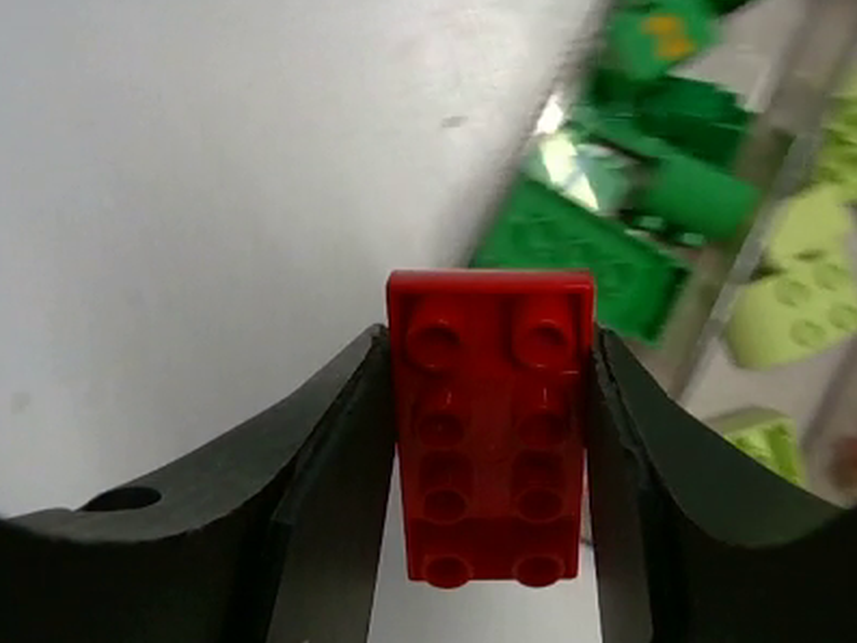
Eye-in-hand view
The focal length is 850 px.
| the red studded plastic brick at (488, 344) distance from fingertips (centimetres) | 1.3 |
